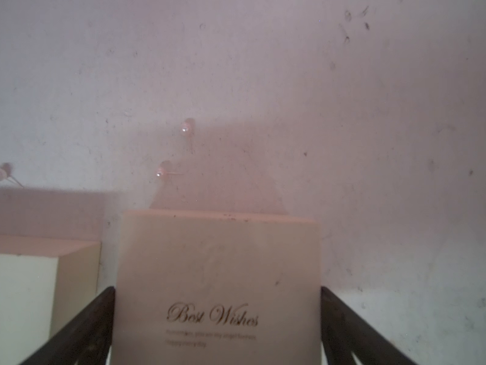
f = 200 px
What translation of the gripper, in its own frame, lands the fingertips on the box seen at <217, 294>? 0 millimetres right, 11 millimetres up and 6 millimetres back from the fingertips.
